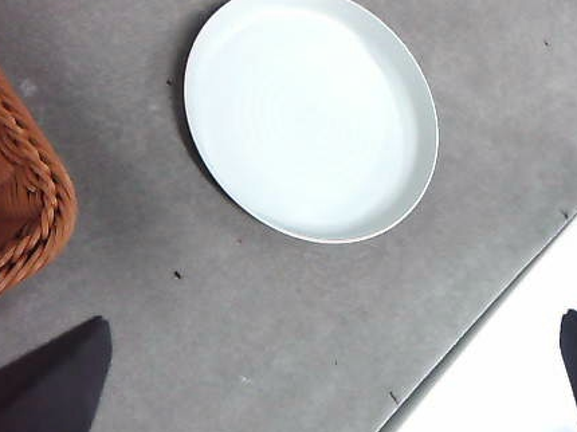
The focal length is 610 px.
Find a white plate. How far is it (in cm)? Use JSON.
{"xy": [310, 108], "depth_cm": 42.4}
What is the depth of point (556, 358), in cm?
45.9
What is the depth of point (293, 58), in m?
0.429
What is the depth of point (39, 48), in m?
0.360
